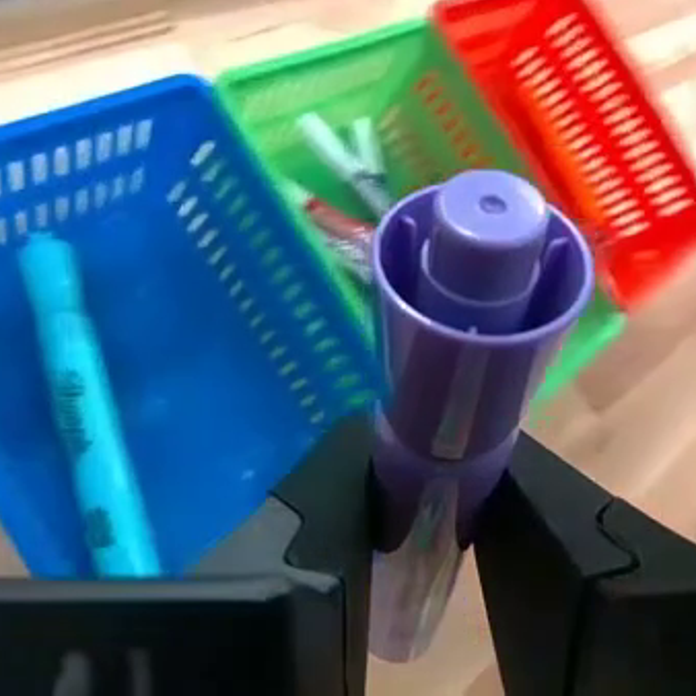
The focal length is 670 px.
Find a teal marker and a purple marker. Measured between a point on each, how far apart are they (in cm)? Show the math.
Teal marker: at (120, 532), depth ≈ 20.0 cm
Purple marker: at (480, 254), depth ≈ 5.3 cm
Difference across the image ≈ 10.7 cm
Depth difference = 20.0 - 5.3 = 14.7 cm
Distance = sqrt(difference across the image^2 + depth difference^2) = sqrt(10.7^2 + 14.7^2) = 18.2 cm
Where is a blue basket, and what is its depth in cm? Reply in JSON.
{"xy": [124, 171], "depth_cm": 23.0}
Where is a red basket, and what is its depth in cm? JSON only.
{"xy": [532, 40], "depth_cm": 35.6}
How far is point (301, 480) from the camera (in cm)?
7.9
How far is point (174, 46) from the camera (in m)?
0.281
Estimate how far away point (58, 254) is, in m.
0.215
